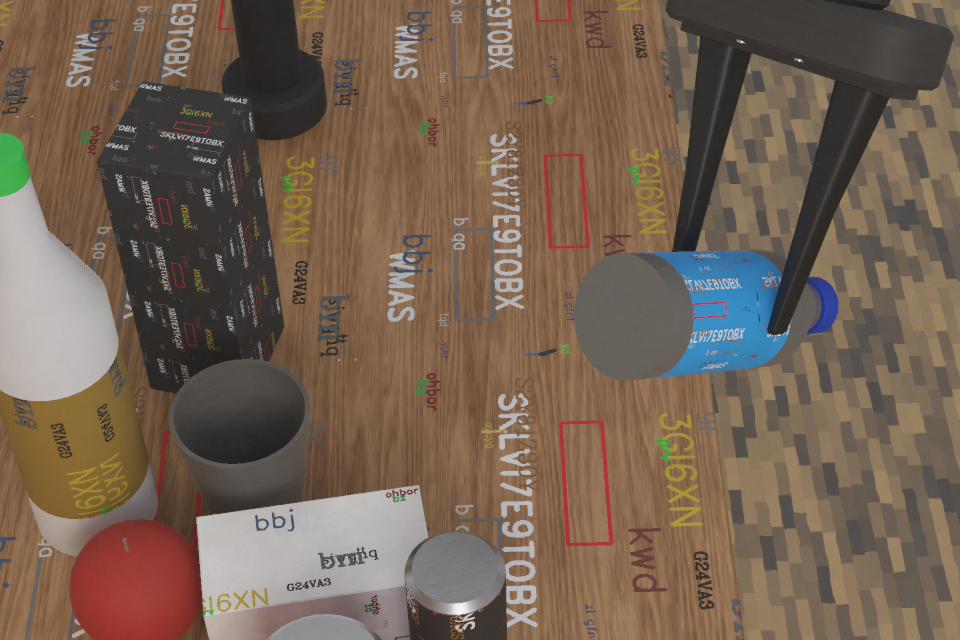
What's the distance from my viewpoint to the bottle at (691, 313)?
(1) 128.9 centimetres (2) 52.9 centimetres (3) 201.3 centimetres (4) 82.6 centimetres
4
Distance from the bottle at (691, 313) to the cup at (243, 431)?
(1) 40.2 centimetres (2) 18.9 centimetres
1
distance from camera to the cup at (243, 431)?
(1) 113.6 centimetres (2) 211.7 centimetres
1
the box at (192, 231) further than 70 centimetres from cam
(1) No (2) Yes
2
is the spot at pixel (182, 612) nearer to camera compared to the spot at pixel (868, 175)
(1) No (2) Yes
2
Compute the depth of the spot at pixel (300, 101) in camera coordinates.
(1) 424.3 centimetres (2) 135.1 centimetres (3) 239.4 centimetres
2
